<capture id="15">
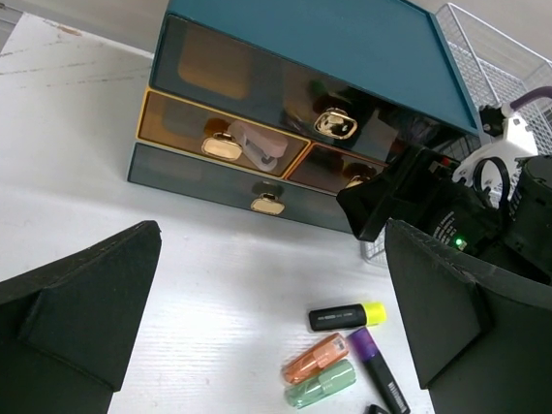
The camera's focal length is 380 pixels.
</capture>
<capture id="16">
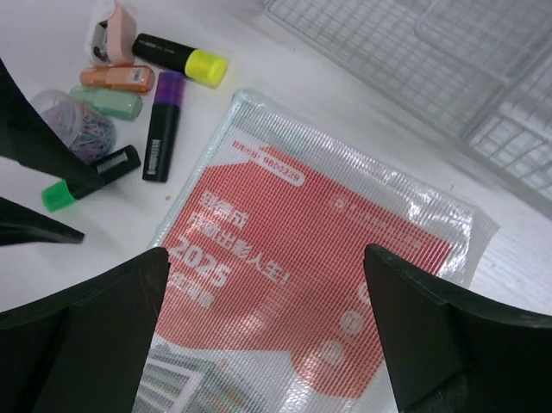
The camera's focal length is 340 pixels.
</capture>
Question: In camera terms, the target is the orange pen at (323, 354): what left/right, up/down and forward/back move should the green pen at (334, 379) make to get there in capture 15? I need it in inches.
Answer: 0.4 to the left; 0.9 up; 0.4 forward

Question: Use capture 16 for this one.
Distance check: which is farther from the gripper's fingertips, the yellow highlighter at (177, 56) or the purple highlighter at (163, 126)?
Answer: yellow highlighter

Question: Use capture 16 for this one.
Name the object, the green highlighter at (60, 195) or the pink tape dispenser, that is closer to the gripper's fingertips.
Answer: green highlighter

